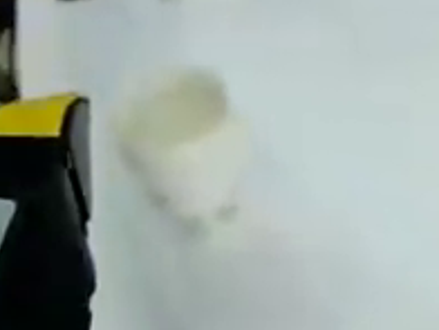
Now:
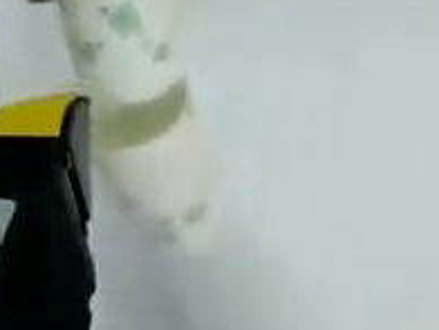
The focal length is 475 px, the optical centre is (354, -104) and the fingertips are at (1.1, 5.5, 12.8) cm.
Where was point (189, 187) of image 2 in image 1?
[222, 185]
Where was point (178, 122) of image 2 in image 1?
[216, 120]
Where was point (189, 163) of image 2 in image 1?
[224, 161]
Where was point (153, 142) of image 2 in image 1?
[194, 143]
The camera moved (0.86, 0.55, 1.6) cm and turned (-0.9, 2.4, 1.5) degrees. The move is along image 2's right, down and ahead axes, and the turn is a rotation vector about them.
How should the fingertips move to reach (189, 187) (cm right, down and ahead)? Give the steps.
In image 1: (222, 185)
Lens distortion: too large to triangulate
Depth ≈ 21.6 cm
Right of the camera ≈ -9.2 cm
Down from the camera ≈ 16.1 cm
From the fingertips = (right, down, depth) − fingertips = (-9.2, 16.1, 21.6) − (1.1, 5.5, 12.8) = (-10.3, 10.6, 8.8) cm
Would the fingertips close on that exact spot? no
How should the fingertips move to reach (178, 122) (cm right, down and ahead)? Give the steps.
In image 1: (216, 120)
Lens distortion: too large to triangulate
Depth ≈ 20.7 cm
Right of the camera ≈ -8.9 cm
Down from the camera ≈ 11.3 cm
From the fingertips = (right, down, depth) − fingertips = (-8.9, 11.3, 20.7) − (1.1, 5.5, 12.8) = (-10.0, 5.8, 7.9) cm
Would the fingertips close on that exact spot? no
